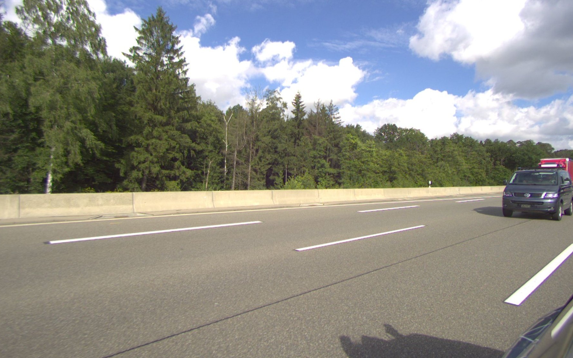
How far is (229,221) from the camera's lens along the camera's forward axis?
10703 millimetres

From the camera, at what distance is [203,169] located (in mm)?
48842

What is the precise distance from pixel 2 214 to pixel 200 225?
6.33m

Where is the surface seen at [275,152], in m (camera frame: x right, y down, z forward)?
(-1.89, -4.27, 54.27)

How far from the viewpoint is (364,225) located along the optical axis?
10.4 metres

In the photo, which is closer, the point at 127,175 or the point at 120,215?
the point at 120,215

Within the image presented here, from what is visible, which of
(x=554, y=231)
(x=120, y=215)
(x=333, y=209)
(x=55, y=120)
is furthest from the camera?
(x=55, y=120)

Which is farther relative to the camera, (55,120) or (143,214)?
(55,120)

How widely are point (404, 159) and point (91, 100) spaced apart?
63.2 metres

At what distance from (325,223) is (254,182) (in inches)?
1456

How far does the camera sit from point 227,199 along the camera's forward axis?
1519 cm

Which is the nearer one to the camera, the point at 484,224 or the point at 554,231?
the point at 554,231

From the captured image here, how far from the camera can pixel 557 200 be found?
1257 centimetres

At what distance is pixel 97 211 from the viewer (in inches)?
452

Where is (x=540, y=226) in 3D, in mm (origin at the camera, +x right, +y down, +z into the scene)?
(8261, 1487, 10701)

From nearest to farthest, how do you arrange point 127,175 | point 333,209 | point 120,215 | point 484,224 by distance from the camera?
point 484,224 → point 120,215 → point 333,209 → point 127,175

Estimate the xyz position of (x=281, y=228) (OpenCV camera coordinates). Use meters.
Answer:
(-0.16, 1.41, 9.48)

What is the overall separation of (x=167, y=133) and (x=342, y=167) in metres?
34.0

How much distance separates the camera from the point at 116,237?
302 inches

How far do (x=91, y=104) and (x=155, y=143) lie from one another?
9812 mm

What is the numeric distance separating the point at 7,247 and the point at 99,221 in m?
3.93

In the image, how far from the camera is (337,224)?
10263 mm

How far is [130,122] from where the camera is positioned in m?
37.9
